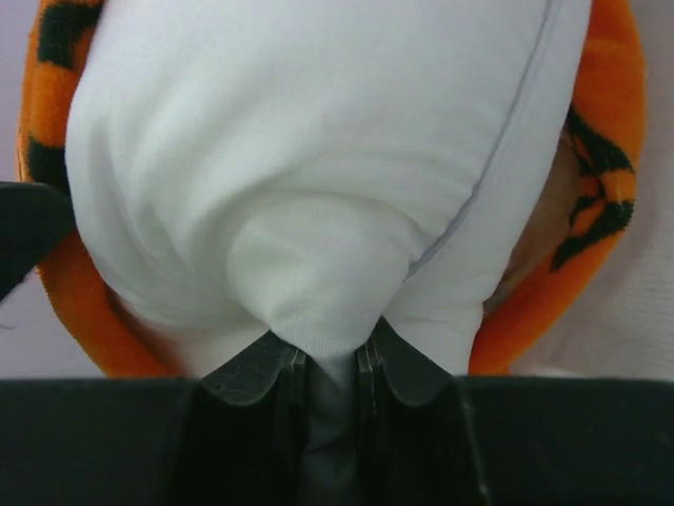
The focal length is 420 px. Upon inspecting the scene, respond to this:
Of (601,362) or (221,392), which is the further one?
(601,362)

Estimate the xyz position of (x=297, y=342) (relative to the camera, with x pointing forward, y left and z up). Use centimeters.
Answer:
(9.7, 0.9, -2.1)

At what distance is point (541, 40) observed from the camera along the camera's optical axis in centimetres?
12.0

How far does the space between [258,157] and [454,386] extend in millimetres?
82

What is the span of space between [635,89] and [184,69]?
7.61 inches

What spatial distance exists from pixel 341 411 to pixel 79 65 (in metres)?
0.134

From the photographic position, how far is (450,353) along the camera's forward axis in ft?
0.465

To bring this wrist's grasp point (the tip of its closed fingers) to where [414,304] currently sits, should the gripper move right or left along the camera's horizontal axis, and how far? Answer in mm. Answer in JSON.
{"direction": "right", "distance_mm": 28}

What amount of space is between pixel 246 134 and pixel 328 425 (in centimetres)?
7.4

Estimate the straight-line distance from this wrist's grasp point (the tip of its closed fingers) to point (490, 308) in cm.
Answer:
10.6

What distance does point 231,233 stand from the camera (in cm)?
10.9

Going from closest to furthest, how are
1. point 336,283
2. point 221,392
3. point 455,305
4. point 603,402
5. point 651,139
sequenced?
point 603,402 → point 221,392 → point 336,283 → point 455,305 → point 651,139

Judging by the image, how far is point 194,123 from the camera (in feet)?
0.348

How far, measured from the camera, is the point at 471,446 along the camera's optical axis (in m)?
0.030

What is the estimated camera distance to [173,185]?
110 millimetres

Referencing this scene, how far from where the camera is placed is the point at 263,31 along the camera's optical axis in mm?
102

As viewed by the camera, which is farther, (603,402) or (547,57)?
(547,57)

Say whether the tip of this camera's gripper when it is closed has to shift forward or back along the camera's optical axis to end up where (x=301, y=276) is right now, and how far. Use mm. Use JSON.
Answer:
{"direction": "back", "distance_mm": 50}

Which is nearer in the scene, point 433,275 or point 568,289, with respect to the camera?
point 433,275

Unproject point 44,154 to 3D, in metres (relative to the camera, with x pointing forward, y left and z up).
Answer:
(0.133, 0.094, 0.031)

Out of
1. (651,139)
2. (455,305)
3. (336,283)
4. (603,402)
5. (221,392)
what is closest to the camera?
(603,402)

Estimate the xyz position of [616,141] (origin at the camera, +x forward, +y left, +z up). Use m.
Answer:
(0.192, -0.132, 0.051)

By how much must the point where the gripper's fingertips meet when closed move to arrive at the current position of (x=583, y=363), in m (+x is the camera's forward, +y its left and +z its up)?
(0.065, -0.133, -0.039)

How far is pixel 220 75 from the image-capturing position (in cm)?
10.4

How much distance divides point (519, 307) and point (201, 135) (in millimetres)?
168

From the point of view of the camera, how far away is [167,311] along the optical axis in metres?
0.137

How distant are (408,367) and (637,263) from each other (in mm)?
170
